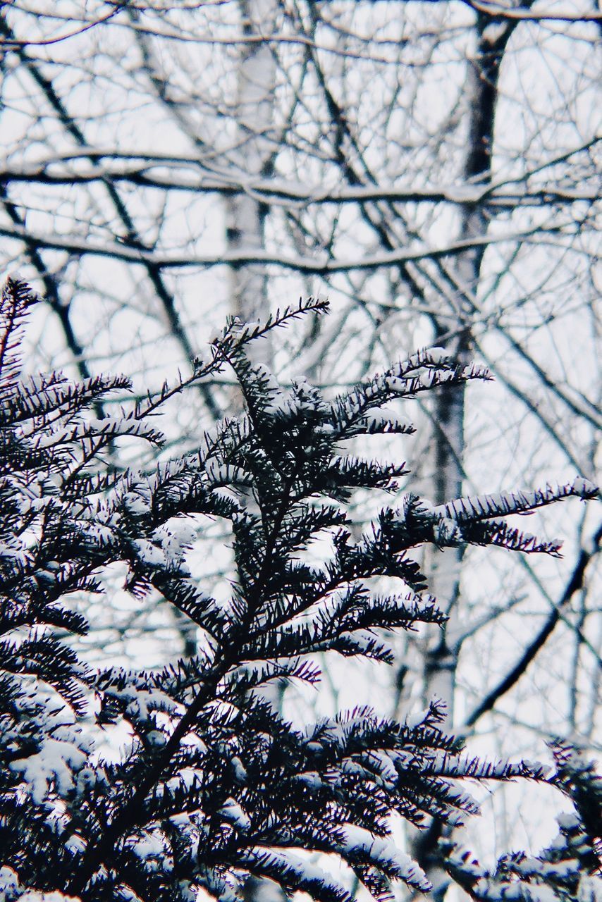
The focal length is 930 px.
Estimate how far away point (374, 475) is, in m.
1.456
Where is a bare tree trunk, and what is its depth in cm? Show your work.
Location: (452, 399)
Edges: (433, 892), (483, 21)
Apparent size = sqrt((483 - 433)^2 + (892 - 21)^2) = 872 px
Actual size: about 400.0 cm
Distance from the camera = focal length * actual size / apparent size = 930 * 400.0 / 872 = 426.6 cm
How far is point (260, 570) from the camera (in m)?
1.489
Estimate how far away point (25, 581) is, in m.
1.560
